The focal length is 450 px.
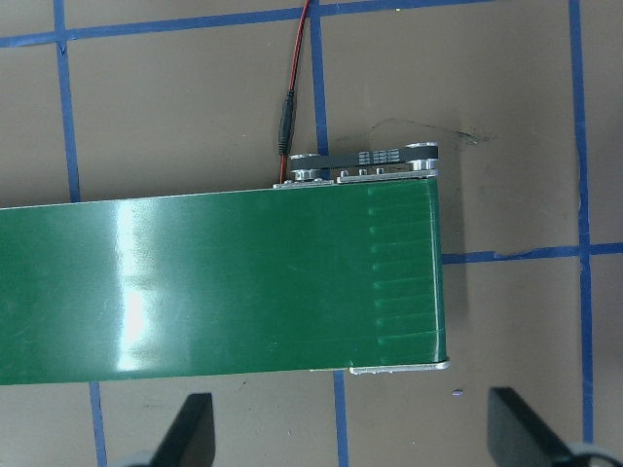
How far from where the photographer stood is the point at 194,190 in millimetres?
431

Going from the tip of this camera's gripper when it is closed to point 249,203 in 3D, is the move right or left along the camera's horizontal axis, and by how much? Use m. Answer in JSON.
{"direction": "left", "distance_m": 0.066}

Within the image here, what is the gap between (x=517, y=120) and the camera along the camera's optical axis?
1.359 ft

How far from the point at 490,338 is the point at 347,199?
0.202 metres

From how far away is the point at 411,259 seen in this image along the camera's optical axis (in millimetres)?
362

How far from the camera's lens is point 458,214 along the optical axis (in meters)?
0.422

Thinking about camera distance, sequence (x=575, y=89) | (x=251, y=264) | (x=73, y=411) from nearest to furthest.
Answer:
1. (x=251, y=264)
2. (x=575, y=89)
3. (x=73, y=411)

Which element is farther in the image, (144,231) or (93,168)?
(93,168)

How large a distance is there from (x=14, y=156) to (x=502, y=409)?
47.9 cm

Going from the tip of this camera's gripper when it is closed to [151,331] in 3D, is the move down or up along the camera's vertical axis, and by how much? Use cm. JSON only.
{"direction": "down", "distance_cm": 2.3}

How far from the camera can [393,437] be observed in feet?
1.438

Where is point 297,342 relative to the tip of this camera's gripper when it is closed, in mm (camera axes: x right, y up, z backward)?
(-27, -32, -207)

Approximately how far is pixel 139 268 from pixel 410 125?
10.66 inches

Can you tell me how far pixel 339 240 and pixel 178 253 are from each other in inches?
5.21

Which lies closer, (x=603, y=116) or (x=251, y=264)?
(x=251, y=264)

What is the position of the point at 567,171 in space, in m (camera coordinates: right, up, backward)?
(0.231, 0.055, -0.415)

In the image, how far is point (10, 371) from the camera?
0.377m

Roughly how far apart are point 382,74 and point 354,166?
106 millimetres

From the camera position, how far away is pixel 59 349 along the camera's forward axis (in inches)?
14.79

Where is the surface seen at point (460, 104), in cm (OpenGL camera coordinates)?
(13.3, 11.7, -41.5)

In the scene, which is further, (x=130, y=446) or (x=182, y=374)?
(x=130, y=446)

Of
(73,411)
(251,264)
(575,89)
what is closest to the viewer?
(251,264)

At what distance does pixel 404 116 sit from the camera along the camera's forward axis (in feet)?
1.372

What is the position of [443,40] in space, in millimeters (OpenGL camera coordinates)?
(116, 175, -412)

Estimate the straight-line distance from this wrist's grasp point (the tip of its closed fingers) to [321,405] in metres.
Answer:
0.301

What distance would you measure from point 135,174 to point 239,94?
0.126 m

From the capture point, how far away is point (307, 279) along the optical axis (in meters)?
0.366
